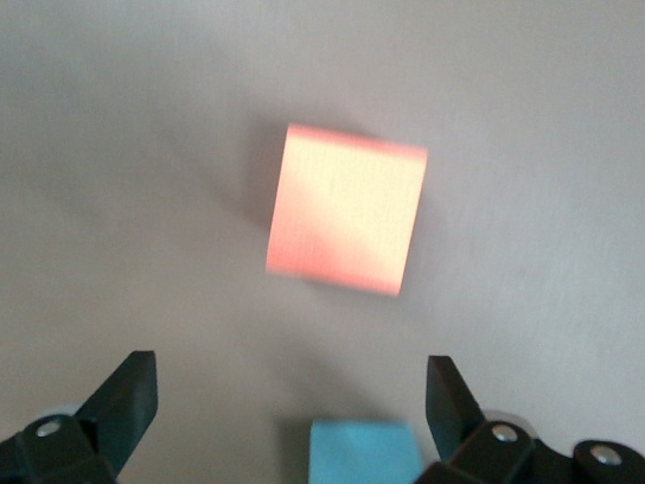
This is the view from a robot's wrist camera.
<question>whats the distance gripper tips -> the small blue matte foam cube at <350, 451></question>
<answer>about 120 mm</answer>
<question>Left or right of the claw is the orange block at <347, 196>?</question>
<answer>right</answer>
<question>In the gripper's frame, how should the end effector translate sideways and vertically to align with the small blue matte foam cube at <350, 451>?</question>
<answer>26 mm right, 83 mm down</answer>
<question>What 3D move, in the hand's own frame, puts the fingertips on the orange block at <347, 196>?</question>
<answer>21 mm right, 63 mm up, 31 mm forward</answer>
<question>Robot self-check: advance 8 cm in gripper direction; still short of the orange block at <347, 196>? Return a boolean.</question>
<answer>false</answer>
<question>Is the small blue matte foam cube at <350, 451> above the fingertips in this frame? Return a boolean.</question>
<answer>false</answer>
